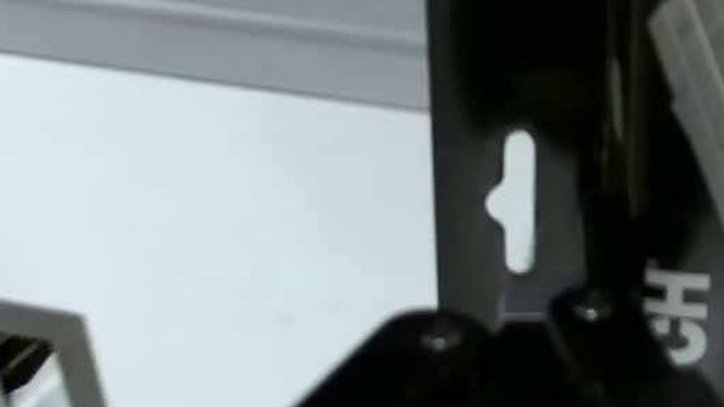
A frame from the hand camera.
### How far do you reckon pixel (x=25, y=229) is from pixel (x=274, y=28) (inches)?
5 inches

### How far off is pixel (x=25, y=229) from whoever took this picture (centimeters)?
43 centimeters

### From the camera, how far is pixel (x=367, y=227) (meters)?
0.37 meters

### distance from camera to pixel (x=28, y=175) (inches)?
16 inches

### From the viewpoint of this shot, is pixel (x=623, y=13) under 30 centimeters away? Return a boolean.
true

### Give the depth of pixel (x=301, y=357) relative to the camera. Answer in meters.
0.42 meters

